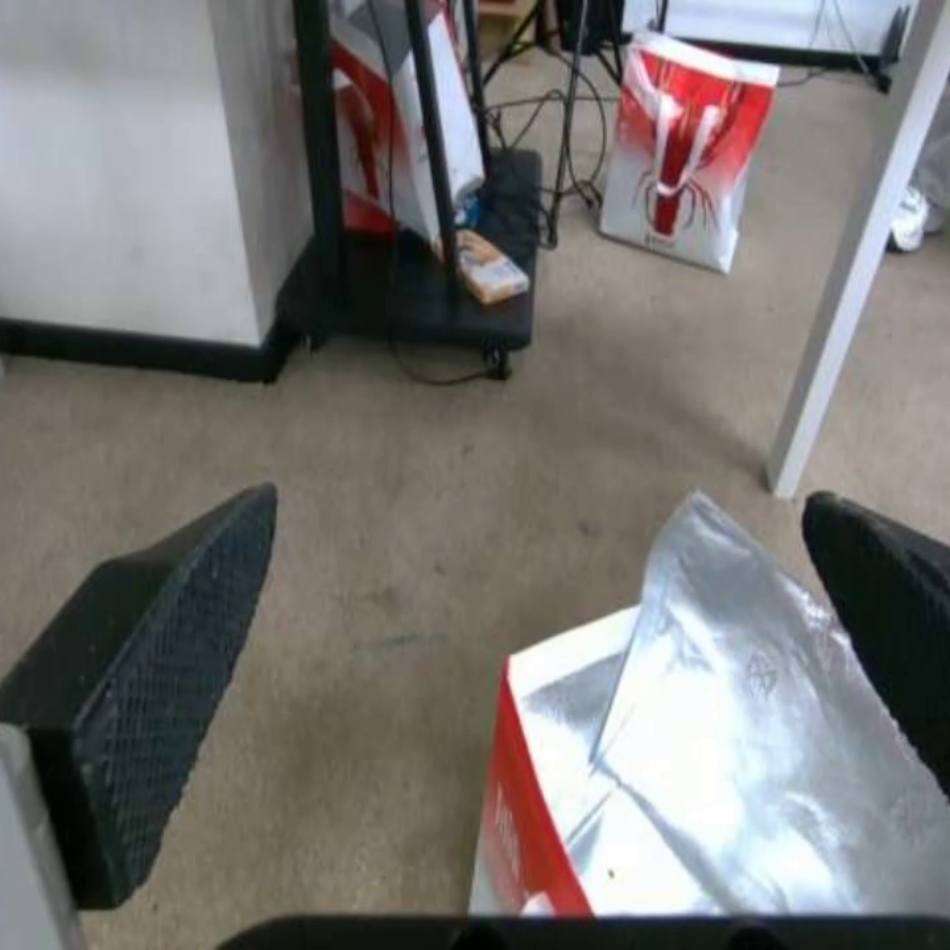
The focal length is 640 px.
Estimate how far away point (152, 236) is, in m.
0.93
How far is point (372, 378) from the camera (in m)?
1.06
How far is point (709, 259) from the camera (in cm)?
136.3
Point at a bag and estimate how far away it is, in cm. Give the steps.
Pixel: (693, 110)
Opposite edges: (615, 134), (747, 167)
Span in the image = √((747 - 615)² + (167 - 134)²) = 136 px
Actual span ≈ 26.9 cm
Depth = focal length · actual span / span in the image = 640 · 26.9 / 136 = 126.6 cm
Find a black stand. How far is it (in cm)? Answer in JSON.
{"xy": [363, 285], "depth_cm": 109.4}
